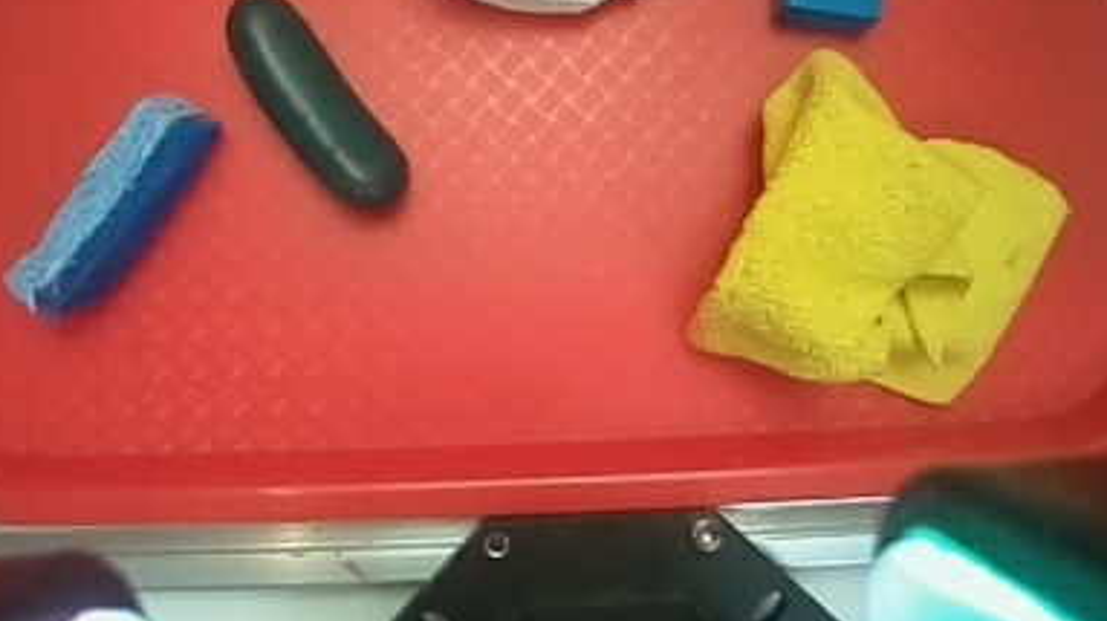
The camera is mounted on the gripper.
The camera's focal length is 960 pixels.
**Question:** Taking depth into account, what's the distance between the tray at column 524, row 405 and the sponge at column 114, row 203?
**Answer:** Approximately 13.0 centimetres

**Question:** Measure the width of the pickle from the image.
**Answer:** Approximately 2.4 centimetres

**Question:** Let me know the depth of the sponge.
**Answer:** Approximately 26.0 centimetres

